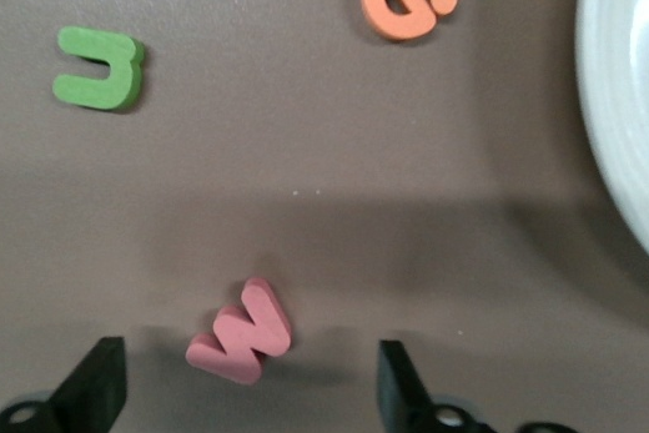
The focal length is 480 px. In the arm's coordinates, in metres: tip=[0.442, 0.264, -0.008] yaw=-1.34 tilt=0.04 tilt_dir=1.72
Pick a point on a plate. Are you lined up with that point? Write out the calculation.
Plate: pixel (629, 23)
Spot straight below the gripper: (256, 356)
Error right in the picture: about 0.109 m
Error up in the picture: about 0.105 m
Picture right, in the arm's axes = (cos(yaw), sin(yaw)) = (cos(-1.34), sin(-1.34)) = (0.229, -0.973)
Picture up, in the arm's axes = (-sin(yaw), cos(yaw)) = (0.973, 0.229)
Move = error right * picture right + error up * picture up = 0.109 * (0.229, -0.973) + 0.105 * (0.973, 0.229) = (0.127, -0.082) m
Target = tip + move = (0.442, 0.264) + (0.127, -0.082) = (0.569, 0.182) m
Distance to move = sqrt(0.127^2 + (-0.082)^2) = 0.151 m
Lined up (within 0.02 m)? 0.151 >= 0.02, so no
